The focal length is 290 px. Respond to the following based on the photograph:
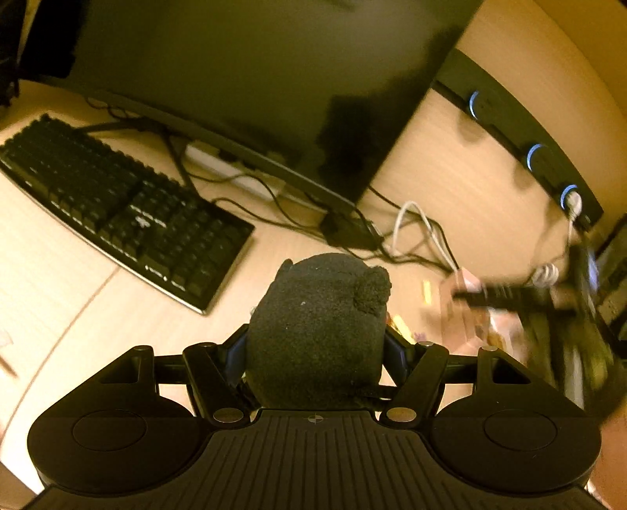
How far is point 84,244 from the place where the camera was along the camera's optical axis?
25.2 cm

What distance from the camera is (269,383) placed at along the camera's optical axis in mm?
105

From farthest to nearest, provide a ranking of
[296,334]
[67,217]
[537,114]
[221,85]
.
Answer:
[537,114] → [221,85] → [67,217] → [296,334]

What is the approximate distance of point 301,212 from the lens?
50.6 cm

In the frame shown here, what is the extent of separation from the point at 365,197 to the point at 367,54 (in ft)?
0.914

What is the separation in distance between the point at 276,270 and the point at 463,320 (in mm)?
303

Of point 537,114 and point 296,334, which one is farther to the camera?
point 537,114

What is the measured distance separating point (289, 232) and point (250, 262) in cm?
10.4

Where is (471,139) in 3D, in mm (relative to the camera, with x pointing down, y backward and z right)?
(-206, -432, 268)

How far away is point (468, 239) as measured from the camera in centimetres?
54.5

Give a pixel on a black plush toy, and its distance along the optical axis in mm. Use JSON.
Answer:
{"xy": [318, 326], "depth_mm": 104}

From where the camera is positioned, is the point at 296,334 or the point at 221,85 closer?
the point at 296,334

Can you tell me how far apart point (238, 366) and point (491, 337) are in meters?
0.516

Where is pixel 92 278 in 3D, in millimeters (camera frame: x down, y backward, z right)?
(21, -236, -229)

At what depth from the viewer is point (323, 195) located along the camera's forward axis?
38.0 centimetres

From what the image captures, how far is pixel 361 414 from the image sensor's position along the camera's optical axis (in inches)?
2.40

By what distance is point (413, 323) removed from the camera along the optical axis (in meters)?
0.444

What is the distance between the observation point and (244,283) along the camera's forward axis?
341mm
